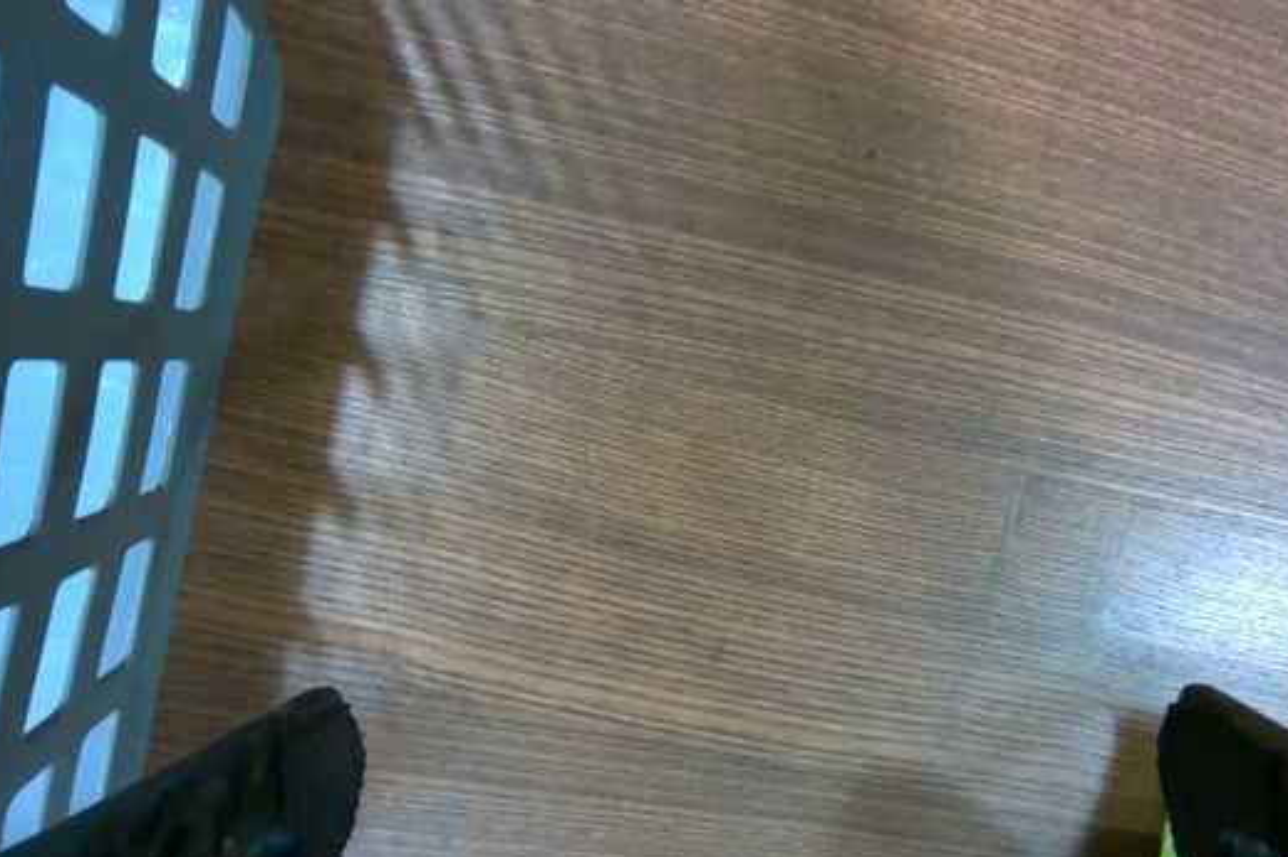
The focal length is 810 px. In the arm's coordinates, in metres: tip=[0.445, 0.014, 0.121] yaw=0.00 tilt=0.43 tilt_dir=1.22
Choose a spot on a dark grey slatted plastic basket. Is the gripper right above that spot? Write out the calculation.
Dark grey slatted plastic basket: at (60, 494)
Going straight down, the gripper lands at: (686, 541)
Error right in the picture ~ -0.114 m
Error up in the picture ~ 0.022 m
Picture right, in the arm's axes = (cos(yaw), sin(yaw)) = (cos(0.00), sin(0.00)) = (1.000, 0.000)
Picture up, in the arm's axes = (-sin(yaw), cos(yaw)) = (0.000, 1.000)
Move = error right * picture right + error up * picture up = -0.114 * (1.000, 0.000) + 0.022 * (0.000, 1.000) = (-0.114, 0.022) m
New position = tip + move = (0.445, 0.014) + (-0.114, 0.022) = (0.331, 0.036) m
Distance to move = sqrt((-0.114)**2 + 0.022**2) = 0.116 m
Lined up (within 0.02 m)? 0.116 >= 0.02, so no
